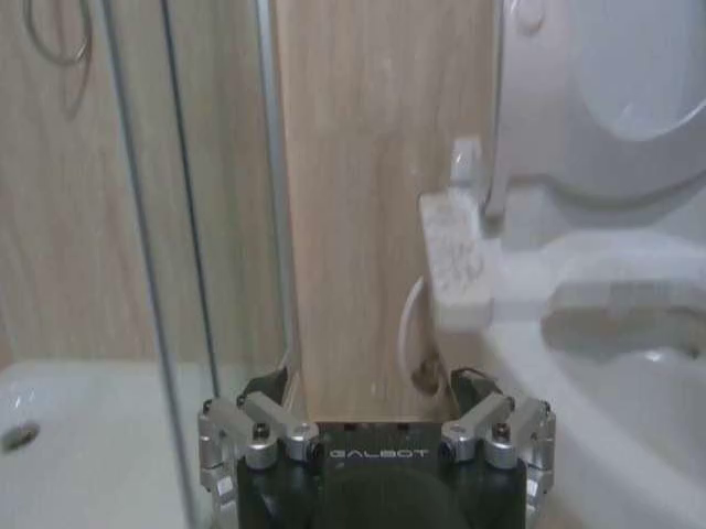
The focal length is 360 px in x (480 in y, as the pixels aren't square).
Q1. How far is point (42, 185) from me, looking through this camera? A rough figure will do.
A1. About 94 cm.

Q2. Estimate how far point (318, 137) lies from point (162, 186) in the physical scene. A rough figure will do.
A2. Best guess: 41 cm.

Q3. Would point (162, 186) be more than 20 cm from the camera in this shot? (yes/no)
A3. Yes

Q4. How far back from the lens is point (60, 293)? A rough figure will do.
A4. I'd say 97 cm.

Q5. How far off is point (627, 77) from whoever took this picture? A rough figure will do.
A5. Depth: 52 cm.

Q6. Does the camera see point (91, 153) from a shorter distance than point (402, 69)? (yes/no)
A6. No

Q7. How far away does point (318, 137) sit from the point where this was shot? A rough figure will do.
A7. The camera is 83 cm from point (318, 137).

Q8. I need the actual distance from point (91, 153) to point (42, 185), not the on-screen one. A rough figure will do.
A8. 16 cm or so.

